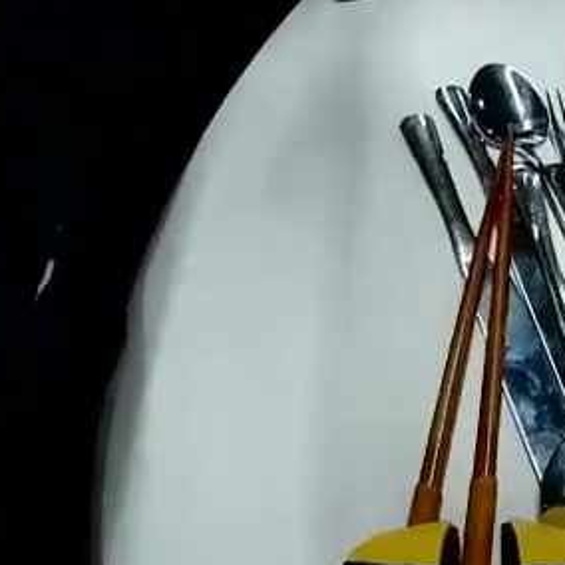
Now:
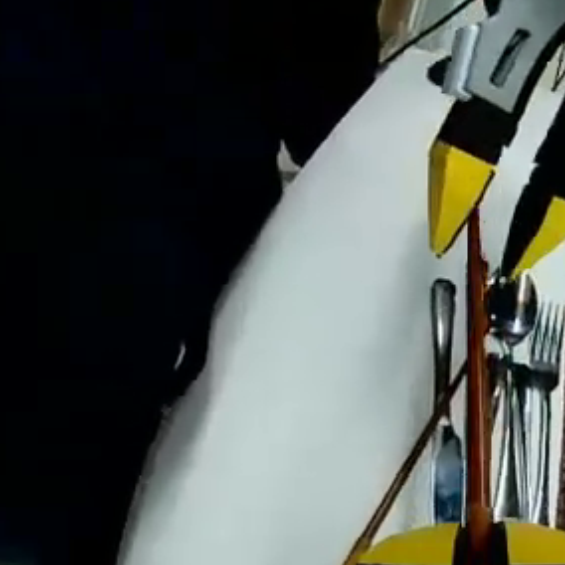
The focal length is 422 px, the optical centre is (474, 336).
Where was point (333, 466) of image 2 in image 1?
[326, 380]
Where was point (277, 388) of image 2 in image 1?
[228, 310]
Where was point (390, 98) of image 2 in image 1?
[302, 26]
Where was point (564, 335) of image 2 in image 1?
out of view
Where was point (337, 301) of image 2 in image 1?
[286, 186]
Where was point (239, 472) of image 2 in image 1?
[198, 443]
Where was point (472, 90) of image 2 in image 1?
moved
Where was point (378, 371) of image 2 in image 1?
[360, 232]
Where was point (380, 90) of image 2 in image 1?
[290, 26]
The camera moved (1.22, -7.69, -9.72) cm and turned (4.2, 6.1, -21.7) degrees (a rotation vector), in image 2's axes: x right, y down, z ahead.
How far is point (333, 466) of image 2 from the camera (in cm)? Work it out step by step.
Same point in image 1: (326, 380)
Lens distortion: too large to triangulate
Depth by eye ≈ 23.7 cm
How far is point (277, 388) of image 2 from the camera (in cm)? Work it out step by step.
Same point in image 1: (228, 310)
Lens distortion: too large to triangulate
Depth by eye ≈ 25.0 cm
